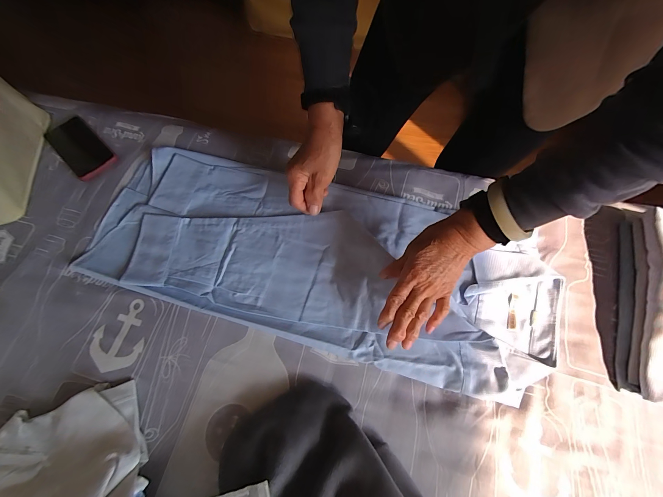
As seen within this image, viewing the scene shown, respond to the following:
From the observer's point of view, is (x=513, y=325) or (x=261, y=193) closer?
(x=513, y=325)

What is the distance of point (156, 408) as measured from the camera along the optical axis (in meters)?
0.403

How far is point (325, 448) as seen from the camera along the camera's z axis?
0.359 meters

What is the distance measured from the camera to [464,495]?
0.363 metres

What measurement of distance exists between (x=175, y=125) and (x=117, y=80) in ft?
3.238

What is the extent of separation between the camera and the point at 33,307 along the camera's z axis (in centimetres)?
44.4

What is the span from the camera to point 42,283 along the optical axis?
1.503 ft

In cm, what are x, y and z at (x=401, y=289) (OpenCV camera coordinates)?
(9.1, 5.4, 37.4)

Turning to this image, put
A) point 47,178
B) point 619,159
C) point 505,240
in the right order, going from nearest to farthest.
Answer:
1. point 619,159
2. point 505,240
3. point 47,178

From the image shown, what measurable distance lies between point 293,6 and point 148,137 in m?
0.400

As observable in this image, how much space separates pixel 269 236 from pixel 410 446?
14.54 inches

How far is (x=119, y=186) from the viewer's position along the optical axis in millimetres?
530

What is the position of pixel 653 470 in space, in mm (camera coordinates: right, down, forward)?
(411, 283, 364)

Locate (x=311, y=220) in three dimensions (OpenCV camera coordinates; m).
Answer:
(-0.034, -0.048, 0.495)

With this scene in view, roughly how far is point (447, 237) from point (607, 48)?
0.282 meters

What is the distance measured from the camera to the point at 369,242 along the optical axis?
0.469 meters

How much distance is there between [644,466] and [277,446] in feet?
1.536

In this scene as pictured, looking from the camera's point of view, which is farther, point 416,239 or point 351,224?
point 351,224

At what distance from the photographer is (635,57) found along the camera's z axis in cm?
33.9

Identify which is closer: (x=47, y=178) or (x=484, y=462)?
(x=484, y=462)

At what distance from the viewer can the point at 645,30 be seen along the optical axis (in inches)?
12.32

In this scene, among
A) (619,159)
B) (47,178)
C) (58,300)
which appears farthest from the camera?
(47,178)

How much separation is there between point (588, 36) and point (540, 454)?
0.512 m
